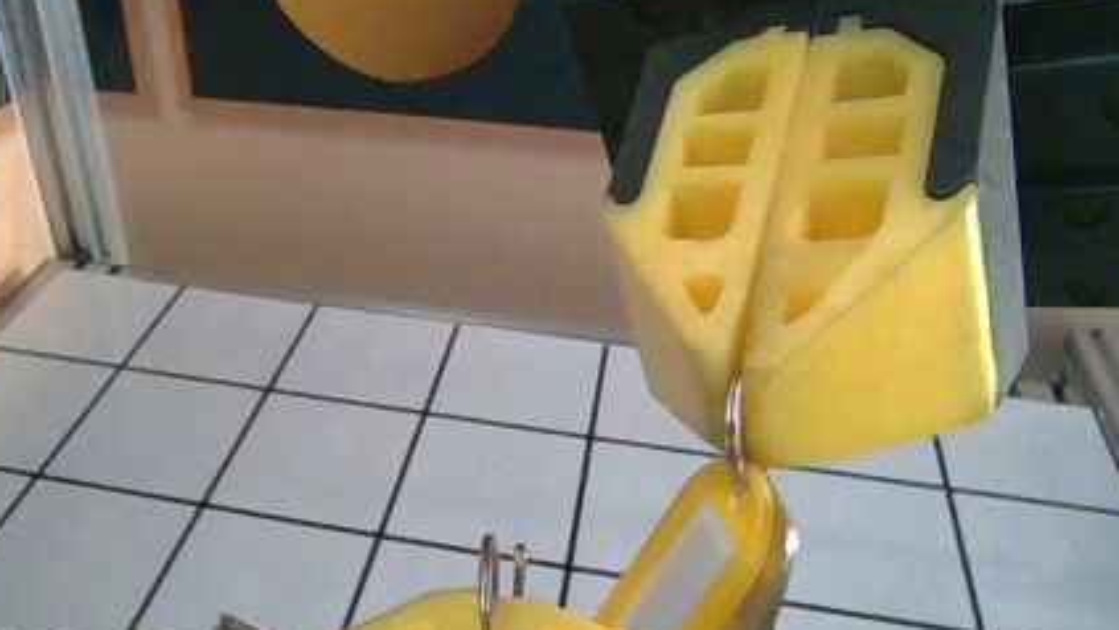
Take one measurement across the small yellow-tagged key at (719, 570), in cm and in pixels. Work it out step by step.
True size ≈ 1.8 cm
Edges: (656, 529), (777, 609)
Apparent size = √((777 − 656)² + (609 − 529)²) = 145 px
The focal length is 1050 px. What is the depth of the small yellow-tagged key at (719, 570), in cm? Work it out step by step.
Distance from the camera = focal length × true size / apparent size = 1050 × 1.8 / 145 = 13.0 cm
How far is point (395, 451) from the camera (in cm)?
60.7
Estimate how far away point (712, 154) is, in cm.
15.4
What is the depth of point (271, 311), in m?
0.721
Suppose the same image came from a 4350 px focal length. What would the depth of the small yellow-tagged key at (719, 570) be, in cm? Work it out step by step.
Distance from the camera = focal length × true size / apparent size = 4350 × 1.8 / 145 = 54.0 cm
